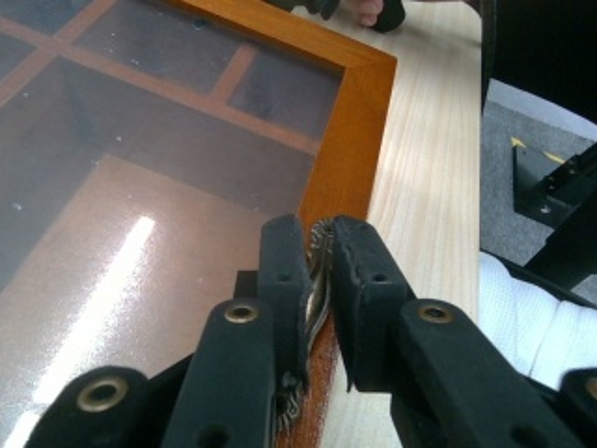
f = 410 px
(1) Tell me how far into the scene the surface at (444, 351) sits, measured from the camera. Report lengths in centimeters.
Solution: Roughly 6.4 centimeters from the viewpoint.
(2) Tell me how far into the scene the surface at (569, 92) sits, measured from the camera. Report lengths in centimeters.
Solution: Roughly 123.3 centimeters from the viewpoint.
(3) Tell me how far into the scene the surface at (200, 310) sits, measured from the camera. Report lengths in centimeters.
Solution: Roughly 16.4 centimeters from the viewpoint.
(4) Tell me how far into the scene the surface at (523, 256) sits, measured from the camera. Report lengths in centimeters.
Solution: Roughly 117.9 centimeters from the viewpoint.
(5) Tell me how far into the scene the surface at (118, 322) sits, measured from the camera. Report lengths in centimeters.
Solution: Roughly 15.2 centimeters from the viewpoint.
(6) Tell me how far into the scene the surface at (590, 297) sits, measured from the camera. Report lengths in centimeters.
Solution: Roughly 114.2 centimeters from the viewpoint.
